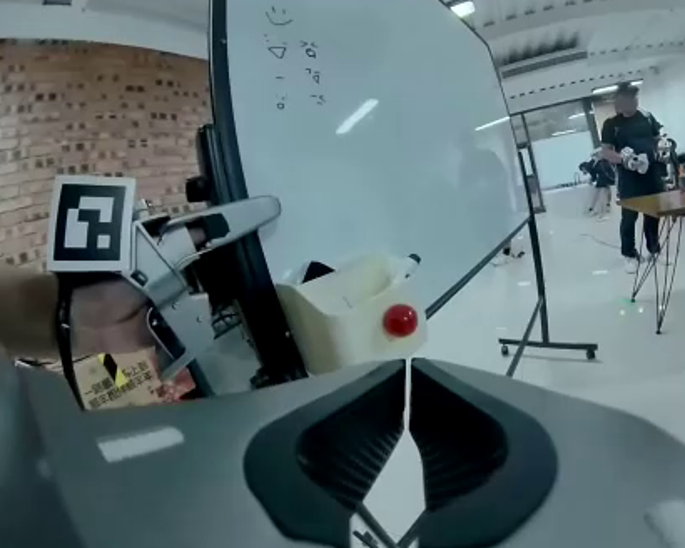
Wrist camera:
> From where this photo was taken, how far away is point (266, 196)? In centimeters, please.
The camera is 24 cm from point (266, 196).
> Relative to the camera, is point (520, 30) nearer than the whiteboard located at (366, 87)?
No
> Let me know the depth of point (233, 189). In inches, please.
That's 9 in.
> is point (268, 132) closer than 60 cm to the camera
Yes
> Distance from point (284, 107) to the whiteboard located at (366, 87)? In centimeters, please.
15 cm or so.
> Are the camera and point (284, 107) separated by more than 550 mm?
No
